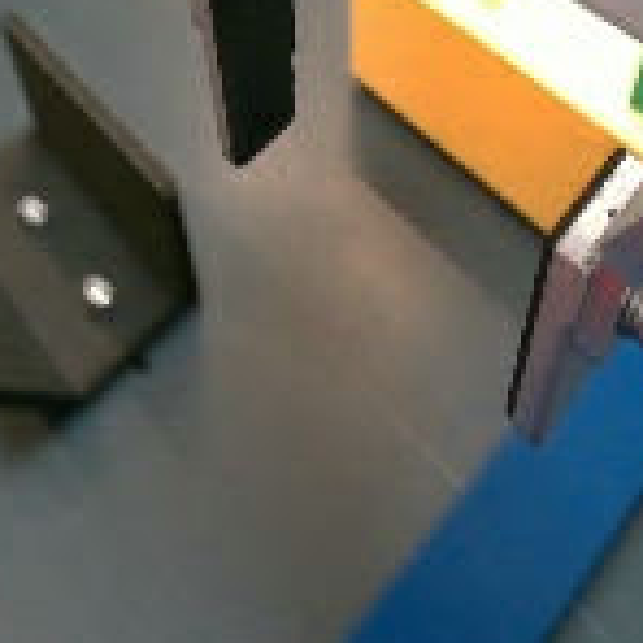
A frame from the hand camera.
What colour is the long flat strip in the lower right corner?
The strip is blue.

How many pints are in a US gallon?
Eight pints

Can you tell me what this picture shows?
A close-up looks down on a grey surface with a dark angled bracket on the left, an orange-yellow block at the upper right, a blue strip at the lower right, and two gripper fingers reaching in from the edges.

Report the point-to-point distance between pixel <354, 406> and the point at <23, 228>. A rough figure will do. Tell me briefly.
Approximately 16cm.

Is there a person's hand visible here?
No, there is no hand in view.

